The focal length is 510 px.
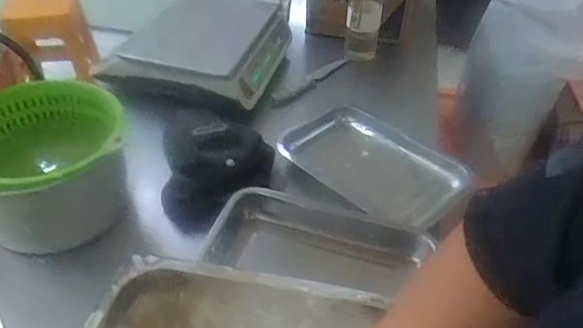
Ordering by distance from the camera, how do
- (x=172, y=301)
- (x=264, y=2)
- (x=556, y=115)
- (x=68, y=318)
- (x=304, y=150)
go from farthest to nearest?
(x=556, y=115) > (x=264, y=2) > (x=304, y=150) > (x=68, y=318) > (x=172, y=301)

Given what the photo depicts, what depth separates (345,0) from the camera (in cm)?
121.3

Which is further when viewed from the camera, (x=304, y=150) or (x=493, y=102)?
(x=493, y=102)

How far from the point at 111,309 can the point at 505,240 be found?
387mm

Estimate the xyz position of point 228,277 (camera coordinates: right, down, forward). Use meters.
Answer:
(-0.066, 0.119, 0.545)

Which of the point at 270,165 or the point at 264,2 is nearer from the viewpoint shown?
the point at 270,165

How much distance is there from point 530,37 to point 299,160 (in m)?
0.874

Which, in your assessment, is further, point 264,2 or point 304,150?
point 264,2

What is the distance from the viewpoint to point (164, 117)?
3.343ft

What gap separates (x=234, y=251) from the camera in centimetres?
79.4

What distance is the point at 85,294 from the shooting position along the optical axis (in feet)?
2.531

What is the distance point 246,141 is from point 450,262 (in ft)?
1.596

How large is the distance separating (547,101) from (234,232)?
110.7cm

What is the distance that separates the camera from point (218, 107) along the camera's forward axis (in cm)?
98.8

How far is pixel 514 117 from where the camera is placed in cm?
150.0

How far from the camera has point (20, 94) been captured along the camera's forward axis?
0.777 meters

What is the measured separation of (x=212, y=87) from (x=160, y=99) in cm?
12.1

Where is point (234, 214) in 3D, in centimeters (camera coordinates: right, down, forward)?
(-8.9, 7.8, 80.2)

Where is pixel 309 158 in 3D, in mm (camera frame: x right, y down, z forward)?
(32, -10, 880)

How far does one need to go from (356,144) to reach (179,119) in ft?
1.170

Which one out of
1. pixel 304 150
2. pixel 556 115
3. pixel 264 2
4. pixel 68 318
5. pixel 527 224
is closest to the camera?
pixel 527 224

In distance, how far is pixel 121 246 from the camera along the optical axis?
0.802 metres

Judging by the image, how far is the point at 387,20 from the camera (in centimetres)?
116.7
